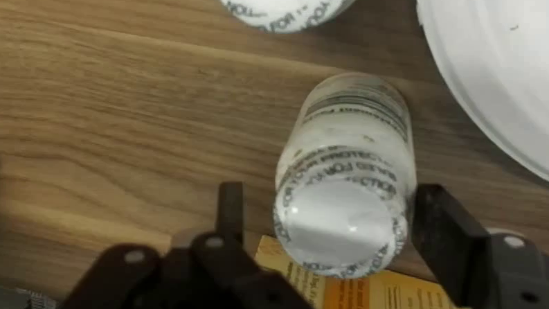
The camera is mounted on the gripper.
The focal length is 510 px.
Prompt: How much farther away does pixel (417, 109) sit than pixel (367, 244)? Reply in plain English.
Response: Close to 73mm.

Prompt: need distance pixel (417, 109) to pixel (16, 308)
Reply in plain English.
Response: About 524mm.

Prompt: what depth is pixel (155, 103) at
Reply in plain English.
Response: Maybe 239mm.

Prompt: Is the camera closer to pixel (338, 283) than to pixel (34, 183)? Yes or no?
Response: yes

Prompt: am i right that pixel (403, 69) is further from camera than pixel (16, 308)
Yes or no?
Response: no

